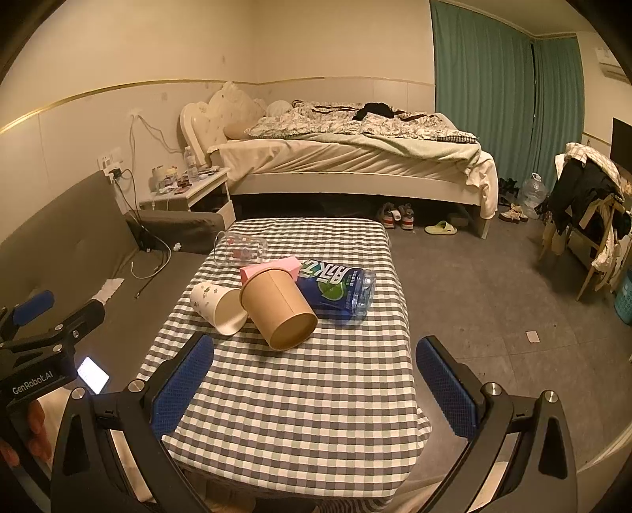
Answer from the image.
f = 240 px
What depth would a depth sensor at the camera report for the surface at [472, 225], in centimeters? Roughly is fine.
159 cm

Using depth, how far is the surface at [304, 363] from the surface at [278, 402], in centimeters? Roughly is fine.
7 cm

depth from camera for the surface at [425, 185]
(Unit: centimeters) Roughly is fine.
135 cm

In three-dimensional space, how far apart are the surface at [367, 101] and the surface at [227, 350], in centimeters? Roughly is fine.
293 cm

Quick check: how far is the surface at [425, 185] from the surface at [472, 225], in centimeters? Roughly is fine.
61 cm

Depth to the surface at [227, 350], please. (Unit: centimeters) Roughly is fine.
33 cm

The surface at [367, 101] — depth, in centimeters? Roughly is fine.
231 cm

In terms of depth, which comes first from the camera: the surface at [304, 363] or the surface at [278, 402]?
The surface at [278, 402]

